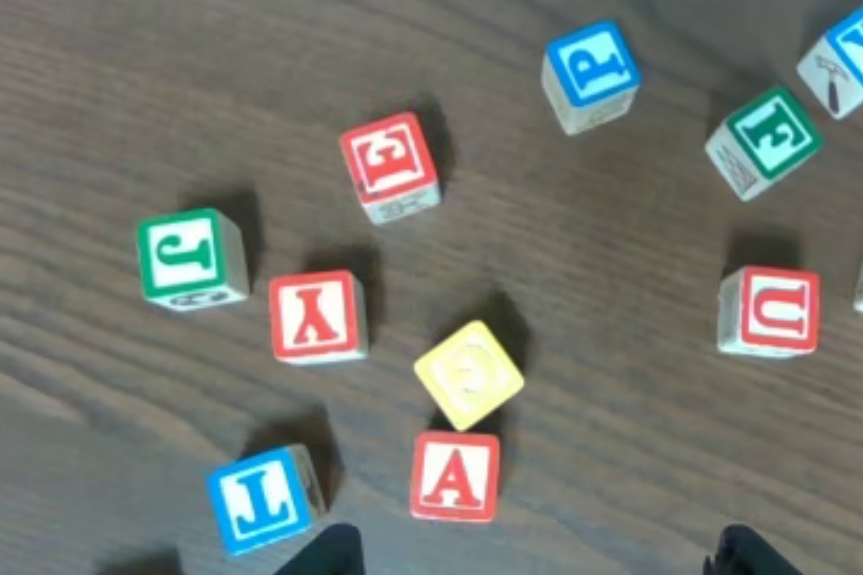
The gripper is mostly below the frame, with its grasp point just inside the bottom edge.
How far would the fingers have to move in a straight line to touch the blue-lettered cube @ (267,498)? A rough figure will do.

8 in.

so is the yellow cube @ (473,369) left of the tool tip or what
(yes/no)

Yes.

Advance the TCP 3 in along its approach direction: would it remain short of the yellow cube @ (473,369)? (yes/no)

Yes.

